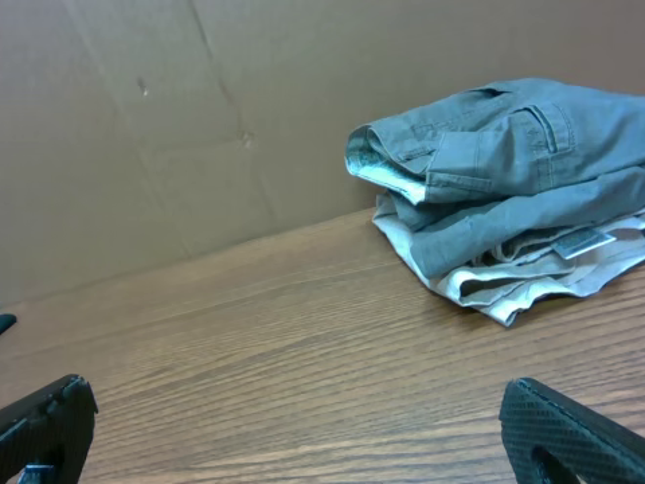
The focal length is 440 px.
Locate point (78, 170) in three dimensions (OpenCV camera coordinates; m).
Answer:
(-0.343, -0.101, 0.590)

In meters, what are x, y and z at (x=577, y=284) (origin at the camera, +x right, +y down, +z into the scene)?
(0.205, 0.034, 0.362)

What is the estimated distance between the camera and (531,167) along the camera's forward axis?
1.163 feet

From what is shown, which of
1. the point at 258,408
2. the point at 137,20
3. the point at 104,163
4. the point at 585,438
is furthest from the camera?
the point at 104,163

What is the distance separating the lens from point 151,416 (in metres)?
0.374

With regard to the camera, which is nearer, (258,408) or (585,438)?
(585,438)

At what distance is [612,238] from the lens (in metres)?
0.353

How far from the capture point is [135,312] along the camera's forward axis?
0.553m

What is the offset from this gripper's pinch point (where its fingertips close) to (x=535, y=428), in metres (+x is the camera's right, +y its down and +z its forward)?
(0.046, 0.001, -0.010)

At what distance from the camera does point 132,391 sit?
41.1cm

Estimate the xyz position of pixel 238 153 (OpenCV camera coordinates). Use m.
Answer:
(-0.116, -0.121, 0.594)

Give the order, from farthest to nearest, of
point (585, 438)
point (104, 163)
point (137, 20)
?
point (104, 163) → point (137, 20) → point (585, 438)

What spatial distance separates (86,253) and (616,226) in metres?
0.670

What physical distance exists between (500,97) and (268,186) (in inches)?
12.30

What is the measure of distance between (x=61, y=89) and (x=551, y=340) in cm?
61.1

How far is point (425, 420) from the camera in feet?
0.984

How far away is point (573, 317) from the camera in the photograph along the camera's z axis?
1.128ft

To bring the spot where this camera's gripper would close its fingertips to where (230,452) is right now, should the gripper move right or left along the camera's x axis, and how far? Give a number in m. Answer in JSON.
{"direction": "left", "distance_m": 0.062}

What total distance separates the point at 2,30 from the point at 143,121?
0.191m

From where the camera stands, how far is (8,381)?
0.489 metres

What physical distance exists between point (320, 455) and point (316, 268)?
0.254m

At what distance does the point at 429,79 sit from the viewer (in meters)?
0.563

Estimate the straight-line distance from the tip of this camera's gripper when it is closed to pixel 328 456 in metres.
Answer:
0.228

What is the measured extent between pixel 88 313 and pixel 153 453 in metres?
0.325

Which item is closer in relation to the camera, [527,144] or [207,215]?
[527,144]

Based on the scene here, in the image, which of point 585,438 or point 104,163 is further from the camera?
point 104,163

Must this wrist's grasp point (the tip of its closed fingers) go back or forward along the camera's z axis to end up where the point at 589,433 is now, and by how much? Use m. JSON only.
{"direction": "back", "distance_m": 0.024}
